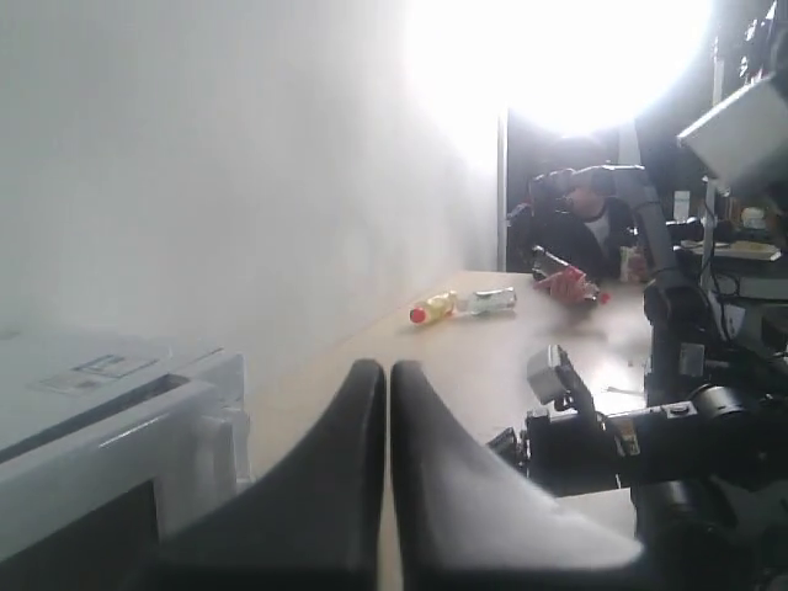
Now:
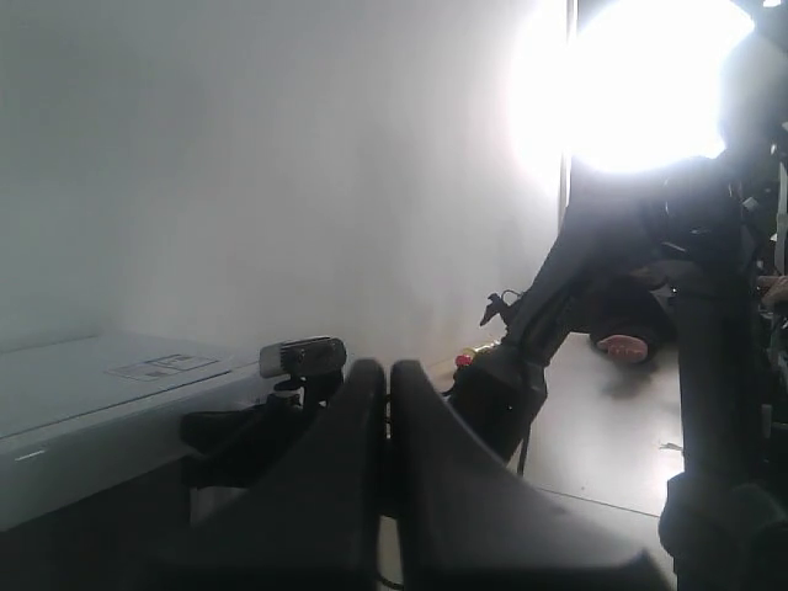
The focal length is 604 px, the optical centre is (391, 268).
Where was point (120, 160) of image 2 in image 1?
[22, 138]
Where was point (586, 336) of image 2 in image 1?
[529, 276]
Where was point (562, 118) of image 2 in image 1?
[499, 51]
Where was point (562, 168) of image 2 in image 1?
[501, 103]
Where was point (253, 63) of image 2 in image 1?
[165, 14]
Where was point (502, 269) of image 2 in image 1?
[447, 212]
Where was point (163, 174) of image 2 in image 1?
[74, 149]
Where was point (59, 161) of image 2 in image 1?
out of view
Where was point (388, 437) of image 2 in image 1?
on the gripper
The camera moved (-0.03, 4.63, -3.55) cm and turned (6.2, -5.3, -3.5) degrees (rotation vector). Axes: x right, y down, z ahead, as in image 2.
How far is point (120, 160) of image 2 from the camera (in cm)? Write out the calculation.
Same point in image 1: (22, 138)
Lens distortion: small
Without the rotation = (22, 138) rotated by (-6.2, 5.3, 3.5) degrees = (107, 191)
Shift in y = 191 - 160 = 31 px
Pixels from centre = 191 - 268 = -77 px
Depth = (focal length × move down - pixels from centre × move ahead) / shift = (604 × 4.63 - (-77) × (-3.55)) / 31 = (2796.52 - 273.35) / 31 = 2523.17 / 31 = 81.4 cm
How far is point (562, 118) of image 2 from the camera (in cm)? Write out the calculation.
Same point in image 1: (499, 51)
Lens distortion: small
Without the rotation = (499, 51) rotated by (-6.2, 5.3, 3.5) degrees = (564, 127)
Shift in y = 127 - 118 = 9 px, too small to triangulate
Depth by eye ≈ 244.3 cm
